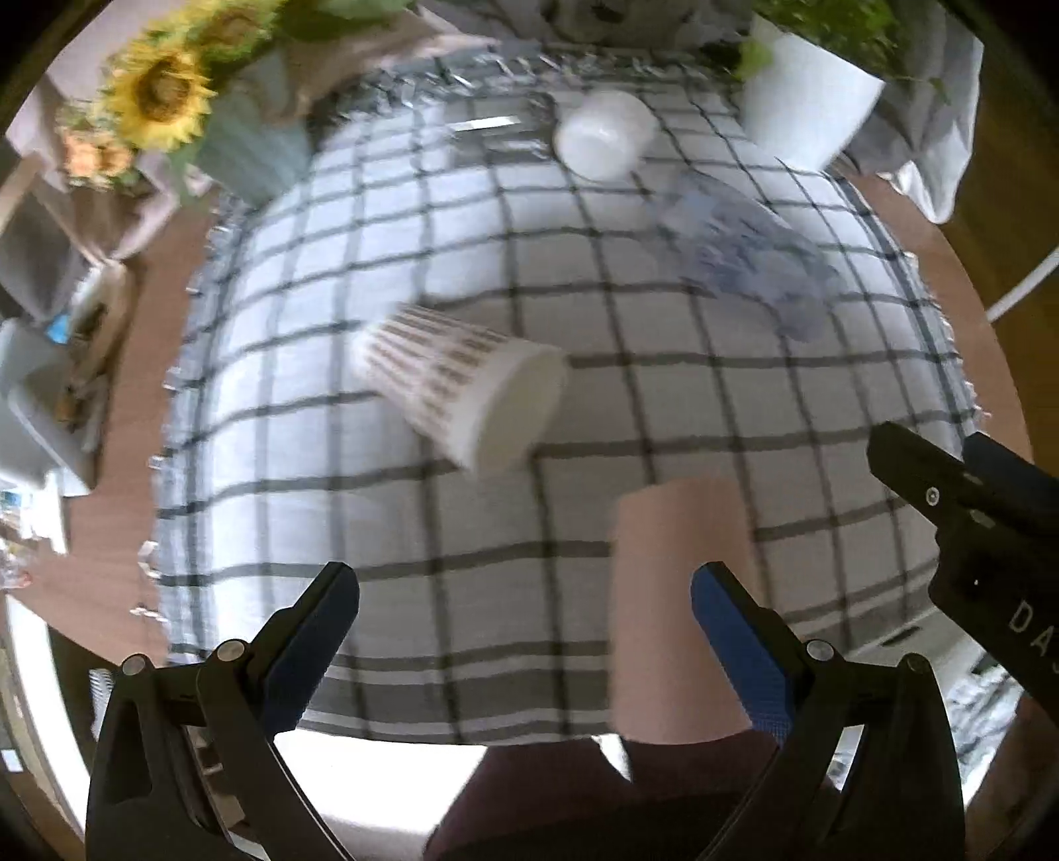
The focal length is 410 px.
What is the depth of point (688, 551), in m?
0.15
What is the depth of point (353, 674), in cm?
19.3
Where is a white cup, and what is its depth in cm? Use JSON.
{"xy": [604, 136], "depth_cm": 21.9}
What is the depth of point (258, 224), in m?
0.30
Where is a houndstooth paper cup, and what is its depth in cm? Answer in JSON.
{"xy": [480, 390], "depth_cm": 15.6}
